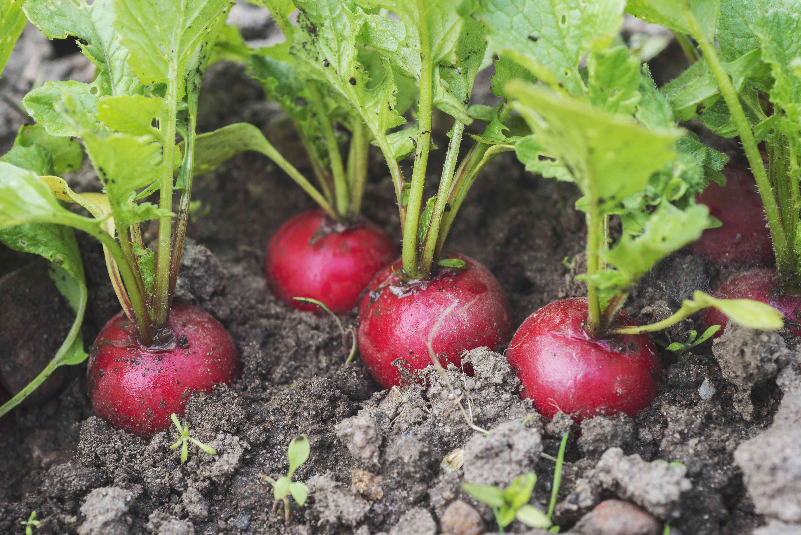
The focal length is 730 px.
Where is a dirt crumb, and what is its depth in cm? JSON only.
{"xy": [748, 361], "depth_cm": 15.4}
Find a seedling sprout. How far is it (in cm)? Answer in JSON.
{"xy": [287, 480], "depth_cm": 14.7}
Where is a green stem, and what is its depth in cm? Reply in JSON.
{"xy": [751, 155], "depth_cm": 15.7}
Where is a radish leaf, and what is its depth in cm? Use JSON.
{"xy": [593, 142], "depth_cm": 12.2}
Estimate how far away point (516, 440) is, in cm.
14.7
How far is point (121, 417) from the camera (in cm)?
17.5
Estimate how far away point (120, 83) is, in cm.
18.1
